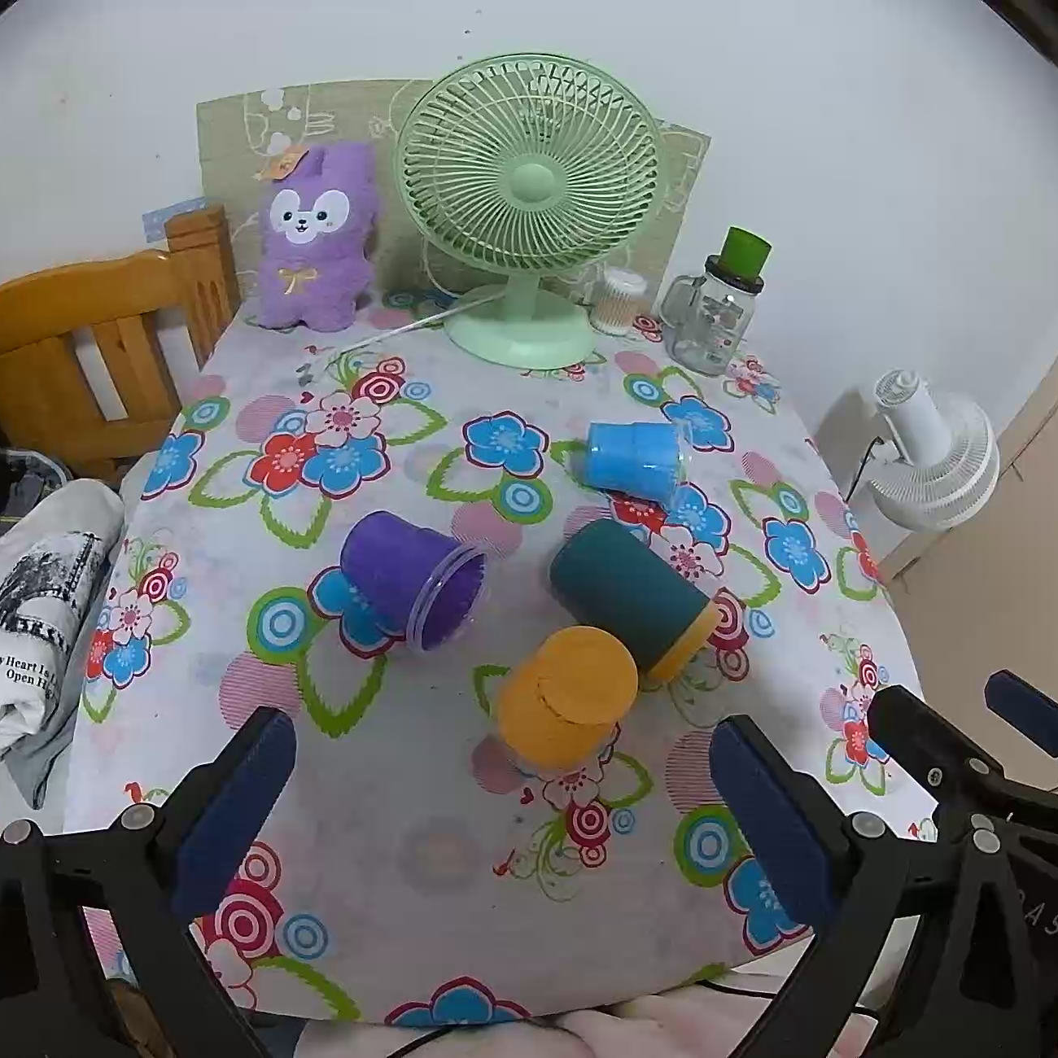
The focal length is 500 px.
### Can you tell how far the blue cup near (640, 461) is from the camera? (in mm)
It's 370 millimetres away.

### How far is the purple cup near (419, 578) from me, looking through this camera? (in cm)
The purple cup near (419, 578) sits about 27.1 centimetres away.

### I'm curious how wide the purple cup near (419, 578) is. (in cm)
Just about 6.3 centimetres.

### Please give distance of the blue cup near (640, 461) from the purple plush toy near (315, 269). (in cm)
About 39.0 centimetres apart.

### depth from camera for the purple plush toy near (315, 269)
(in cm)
It's 43.7 centimetres away.

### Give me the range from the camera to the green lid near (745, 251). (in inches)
16.5 inches from the camera.

